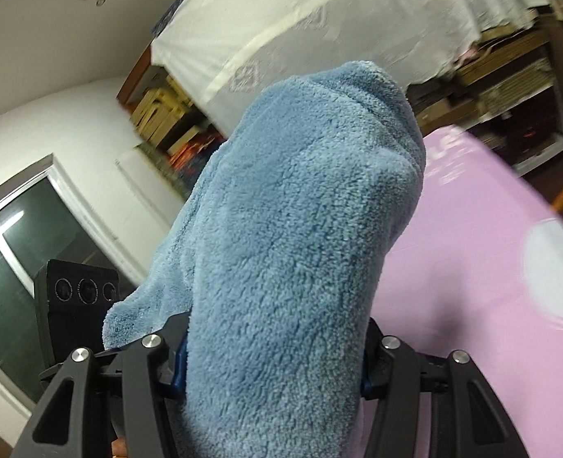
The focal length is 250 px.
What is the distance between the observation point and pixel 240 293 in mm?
76

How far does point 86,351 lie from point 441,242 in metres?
0.393

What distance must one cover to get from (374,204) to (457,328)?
0.760 ft

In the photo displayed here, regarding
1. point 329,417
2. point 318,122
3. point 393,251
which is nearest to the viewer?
point 329,417

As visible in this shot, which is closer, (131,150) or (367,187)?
(367,187)

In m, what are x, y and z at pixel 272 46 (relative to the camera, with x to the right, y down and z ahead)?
(-0.033, -0.806, 0.908)

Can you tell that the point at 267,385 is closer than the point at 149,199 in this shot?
Yes

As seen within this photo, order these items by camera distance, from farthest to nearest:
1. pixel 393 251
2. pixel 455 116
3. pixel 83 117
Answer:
1. pixel 83 117
2. pixel 455 116
3. pixel 393 251

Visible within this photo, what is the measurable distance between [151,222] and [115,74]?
1.516m

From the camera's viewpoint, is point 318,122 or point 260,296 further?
point 318,122

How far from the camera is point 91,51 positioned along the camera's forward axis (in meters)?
1.103

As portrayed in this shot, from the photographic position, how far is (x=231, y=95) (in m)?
1.073

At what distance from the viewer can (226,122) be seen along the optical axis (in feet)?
3.820

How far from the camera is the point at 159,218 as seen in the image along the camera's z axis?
1.479 metres

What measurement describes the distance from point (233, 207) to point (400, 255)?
0.334 meters

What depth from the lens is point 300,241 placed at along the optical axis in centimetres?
7.6

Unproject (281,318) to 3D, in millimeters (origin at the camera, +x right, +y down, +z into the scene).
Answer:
(0, 26, 69)

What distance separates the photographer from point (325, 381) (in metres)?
0.063

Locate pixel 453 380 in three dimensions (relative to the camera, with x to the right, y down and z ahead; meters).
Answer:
(0.054, 0.047, 0.054)

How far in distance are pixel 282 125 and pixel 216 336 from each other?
0.283 ft

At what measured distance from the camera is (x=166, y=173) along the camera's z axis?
1.616m

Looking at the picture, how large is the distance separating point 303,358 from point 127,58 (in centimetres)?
252.2

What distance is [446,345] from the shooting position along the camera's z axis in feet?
0.653
